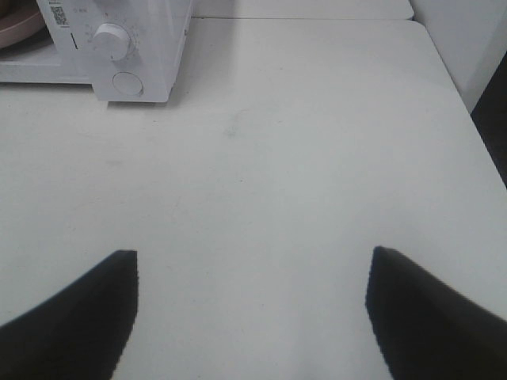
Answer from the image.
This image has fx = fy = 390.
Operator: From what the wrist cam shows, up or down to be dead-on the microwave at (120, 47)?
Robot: up
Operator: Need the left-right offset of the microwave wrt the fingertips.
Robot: left 13.9 centimeters
